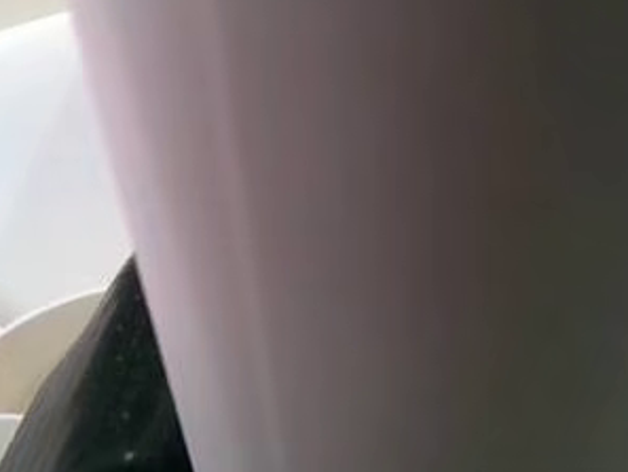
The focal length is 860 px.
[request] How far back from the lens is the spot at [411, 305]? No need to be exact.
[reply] 0.05 m
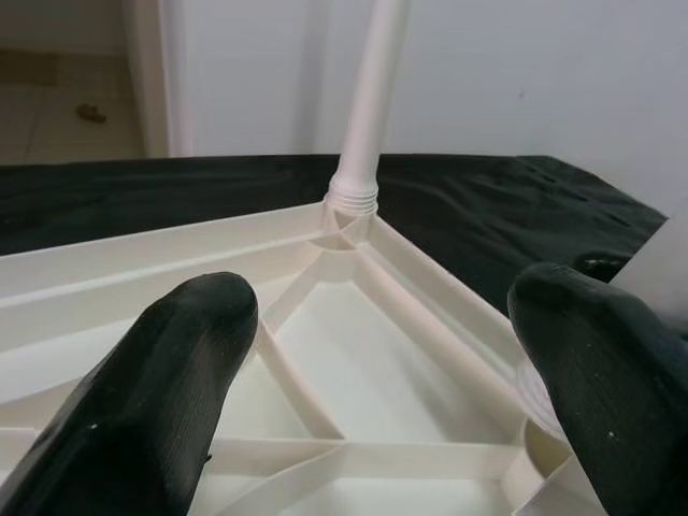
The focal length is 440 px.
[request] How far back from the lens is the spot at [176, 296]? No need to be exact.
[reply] 0.08 m
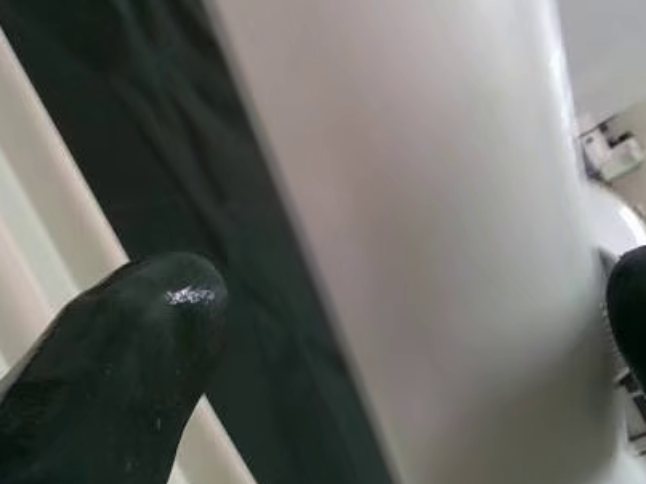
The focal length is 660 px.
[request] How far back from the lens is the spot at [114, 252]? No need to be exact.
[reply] 0.34 m
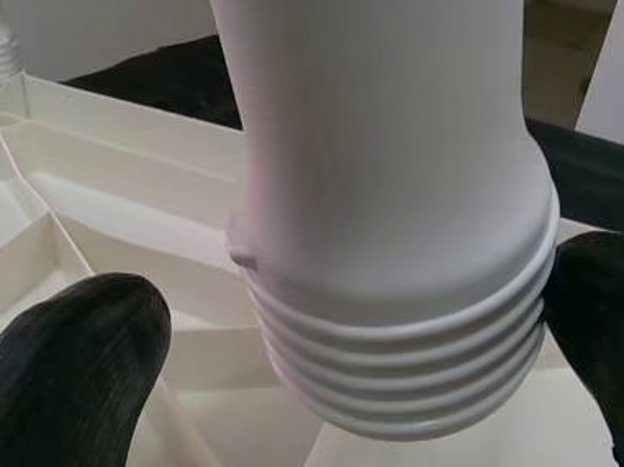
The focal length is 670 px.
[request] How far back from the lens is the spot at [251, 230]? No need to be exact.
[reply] 0.08 m
